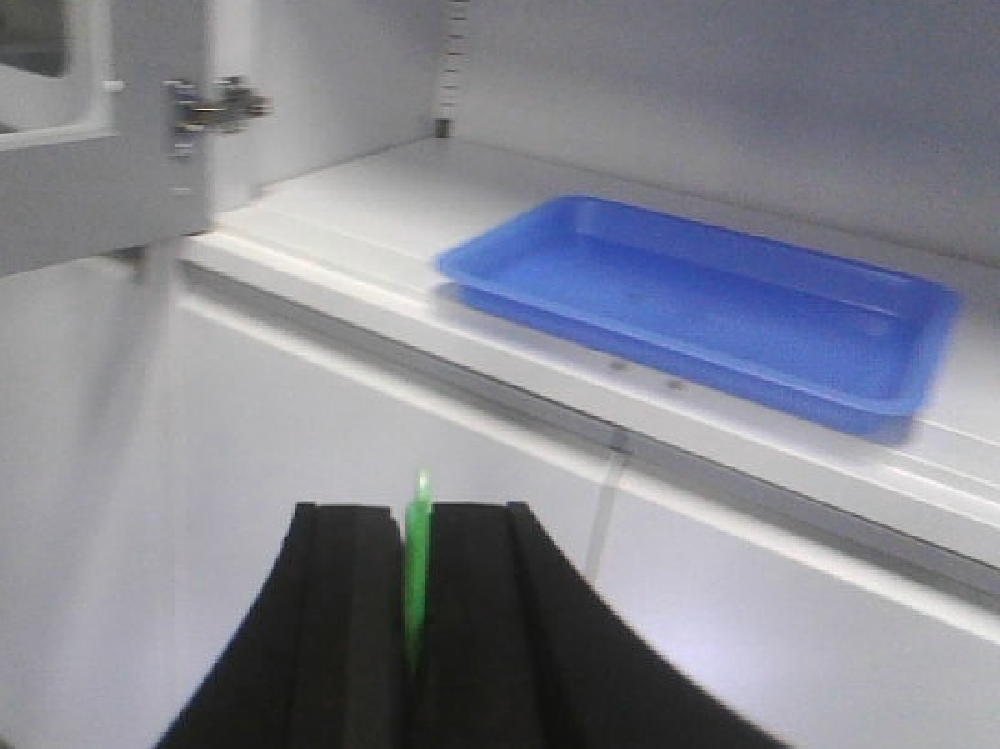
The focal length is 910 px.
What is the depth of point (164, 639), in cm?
99.8
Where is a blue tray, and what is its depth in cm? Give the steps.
Pixel: (825, 339)
Endpoints: (483, 234), (934, 370)
Apparent size = sqrt((934 - 483)^2 + (370 - 234)^2) = 471 px
Real size: about 32.5 cm
Depth = focal length * real size / apparent size = 910 * 32.5 / 471 = 62.8 cm
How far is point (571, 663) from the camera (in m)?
0.09
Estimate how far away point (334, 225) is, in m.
0.82
